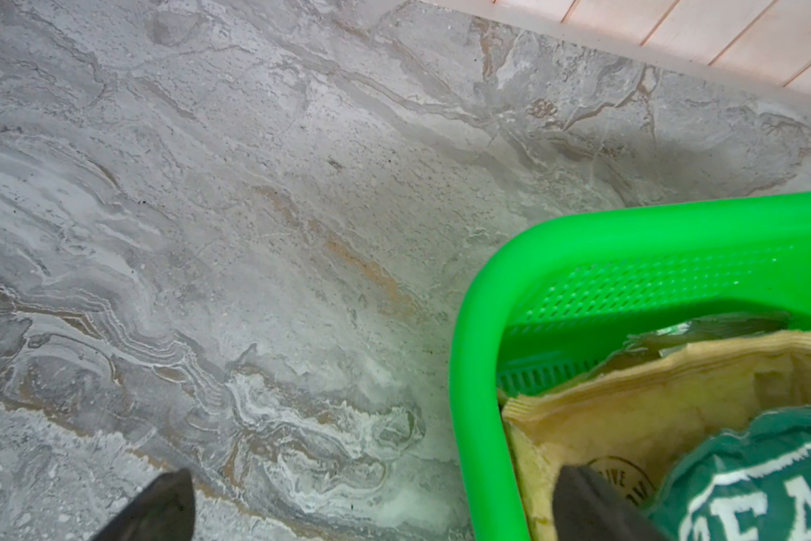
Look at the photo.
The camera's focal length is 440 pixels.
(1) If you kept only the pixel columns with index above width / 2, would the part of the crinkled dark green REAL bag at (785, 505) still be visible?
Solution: yes
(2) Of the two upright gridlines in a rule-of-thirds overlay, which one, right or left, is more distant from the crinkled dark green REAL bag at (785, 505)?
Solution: left
